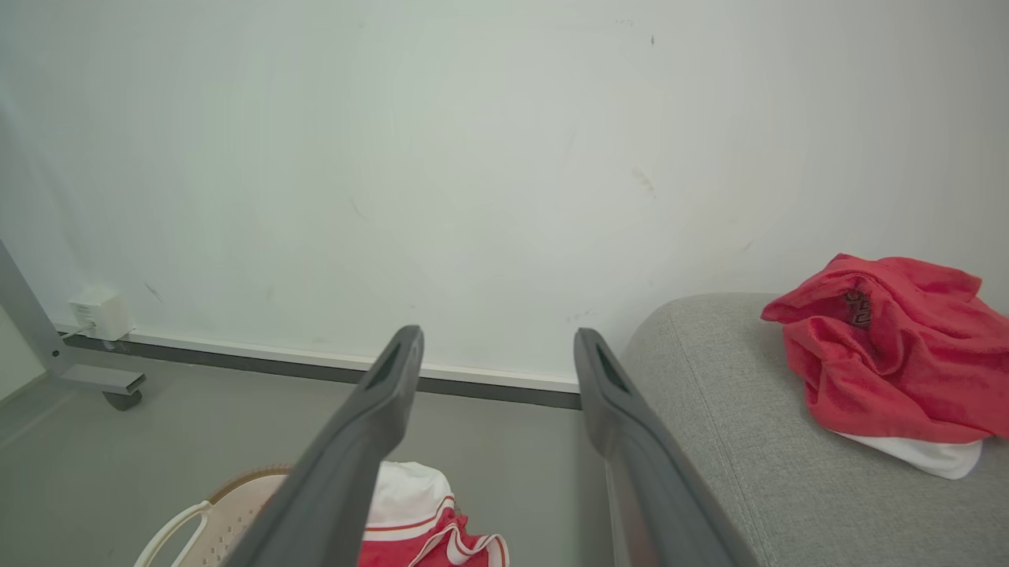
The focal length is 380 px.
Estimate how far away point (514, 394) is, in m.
0.752
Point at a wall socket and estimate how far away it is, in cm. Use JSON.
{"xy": [99, 308], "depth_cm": 73.8}
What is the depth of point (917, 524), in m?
0.196
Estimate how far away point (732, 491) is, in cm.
25.3
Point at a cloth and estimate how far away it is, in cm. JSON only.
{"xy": [895, 335], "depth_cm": 23.2}
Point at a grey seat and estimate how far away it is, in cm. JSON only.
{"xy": [832, 505], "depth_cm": 21.8}
